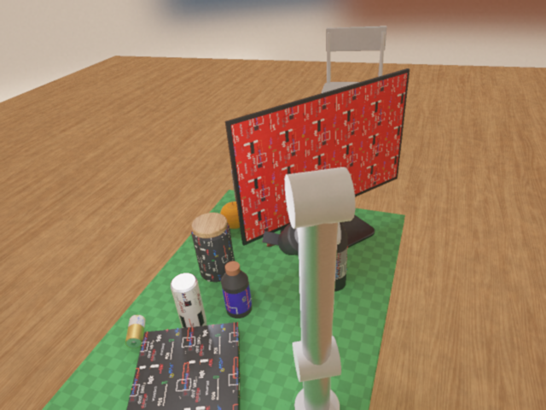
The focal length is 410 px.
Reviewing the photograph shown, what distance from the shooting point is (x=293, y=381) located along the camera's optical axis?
2.520ft

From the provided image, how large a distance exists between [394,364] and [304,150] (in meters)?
1.094

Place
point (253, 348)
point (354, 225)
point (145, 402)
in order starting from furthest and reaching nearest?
point (354, 225) > point (253, 348) > point (145, 402)

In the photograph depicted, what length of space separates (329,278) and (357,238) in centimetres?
61.9

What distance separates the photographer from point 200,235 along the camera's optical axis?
3.029ft

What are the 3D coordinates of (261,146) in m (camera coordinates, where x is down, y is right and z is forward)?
(-0.124, -0.025, 0.878)

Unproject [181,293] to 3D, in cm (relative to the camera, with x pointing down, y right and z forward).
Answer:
(17.1, -17.8, 79.9)

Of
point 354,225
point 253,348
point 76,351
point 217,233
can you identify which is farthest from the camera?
point 76,351

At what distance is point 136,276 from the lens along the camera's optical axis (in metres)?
2.162

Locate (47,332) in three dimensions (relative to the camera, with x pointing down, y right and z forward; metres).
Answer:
(0.584, -1.033, 1.886)

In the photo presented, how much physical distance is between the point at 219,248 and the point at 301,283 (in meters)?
0.465

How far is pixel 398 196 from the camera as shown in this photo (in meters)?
2.611

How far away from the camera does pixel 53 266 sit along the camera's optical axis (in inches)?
89.69

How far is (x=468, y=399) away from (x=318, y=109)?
1.238 metres

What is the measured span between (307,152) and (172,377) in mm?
549

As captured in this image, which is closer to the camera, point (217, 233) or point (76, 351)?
point (217, 233)

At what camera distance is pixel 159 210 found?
8.761 feet

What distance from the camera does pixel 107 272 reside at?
2205mm

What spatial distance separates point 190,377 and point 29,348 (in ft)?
4.742

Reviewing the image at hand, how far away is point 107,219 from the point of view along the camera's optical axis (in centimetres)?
262.1

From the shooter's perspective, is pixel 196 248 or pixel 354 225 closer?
pixel 196 248

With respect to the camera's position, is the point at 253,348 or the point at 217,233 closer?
the point at 253,348

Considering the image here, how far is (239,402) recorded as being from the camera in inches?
28.52
